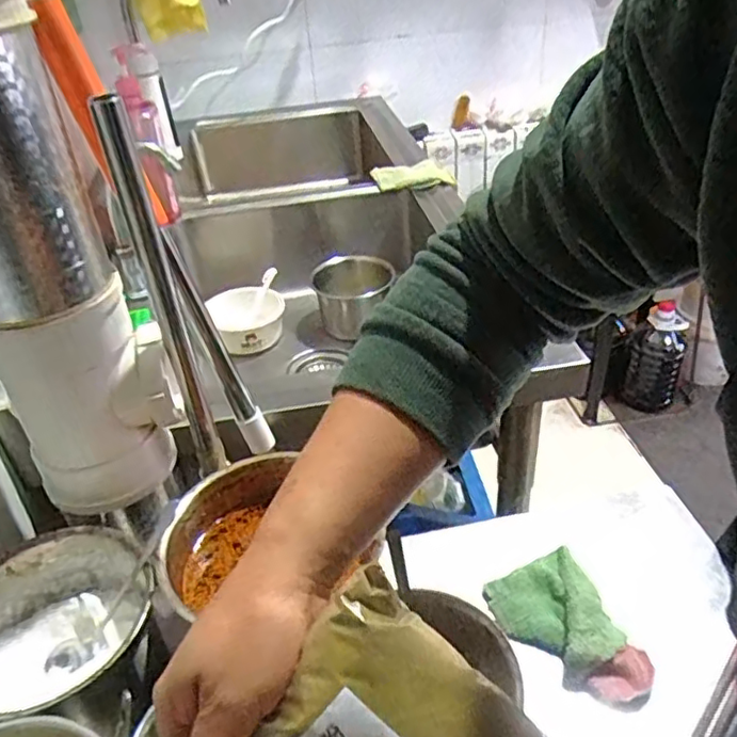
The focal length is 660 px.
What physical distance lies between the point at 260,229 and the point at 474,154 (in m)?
0.817

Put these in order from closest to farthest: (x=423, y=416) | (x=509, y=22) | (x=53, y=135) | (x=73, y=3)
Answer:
(x=423, y=416) < (x=53, y=135) < (x=73, y=3) < (x=509, y=22)

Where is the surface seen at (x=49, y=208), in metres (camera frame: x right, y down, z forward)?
(-0.214, -0.107, 0.445)

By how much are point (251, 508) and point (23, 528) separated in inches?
10.15

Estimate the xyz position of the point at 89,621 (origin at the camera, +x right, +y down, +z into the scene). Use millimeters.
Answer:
(-234, 212, 557)

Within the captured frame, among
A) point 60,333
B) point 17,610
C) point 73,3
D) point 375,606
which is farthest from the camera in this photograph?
point 73,3

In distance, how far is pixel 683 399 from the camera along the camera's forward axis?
1.919m

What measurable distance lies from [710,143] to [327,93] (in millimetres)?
1755

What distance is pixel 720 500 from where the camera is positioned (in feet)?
5.422

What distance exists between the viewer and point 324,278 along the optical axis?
1123 millimetres

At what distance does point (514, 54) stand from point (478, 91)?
0.412ft

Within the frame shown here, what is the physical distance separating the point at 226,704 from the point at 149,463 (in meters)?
0.321

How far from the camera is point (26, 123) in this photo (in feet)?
1.370

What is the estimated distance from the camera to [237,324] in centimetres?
111.2

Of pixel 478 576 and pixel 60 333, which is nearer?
pixel 60 333

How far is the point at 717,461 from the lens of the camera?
67.56 inches

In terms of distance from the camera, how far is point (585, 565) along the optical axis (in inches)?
71.24

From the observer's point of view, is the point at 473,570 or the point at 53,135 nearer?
the point at 53,135

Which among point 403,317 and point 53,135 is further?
point 53,135

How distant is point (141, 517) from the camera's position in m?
0.604

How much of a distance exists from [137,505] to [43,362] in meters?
0.166

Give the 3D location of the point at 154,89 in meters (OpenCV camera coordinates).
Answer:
(-0.413, -0.539, 1.279)

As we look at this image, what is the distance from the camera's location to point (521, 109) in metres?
1.783
